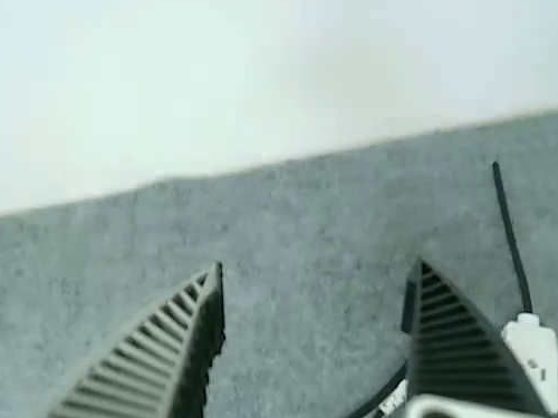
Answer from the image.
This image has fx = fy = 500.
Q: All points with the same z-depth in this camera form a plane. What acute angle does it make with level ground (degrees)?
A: 33
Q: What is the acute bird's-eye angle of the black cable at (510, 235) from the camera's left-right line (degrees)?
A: 86
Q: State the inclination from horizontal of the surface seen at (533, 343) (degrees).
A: 3
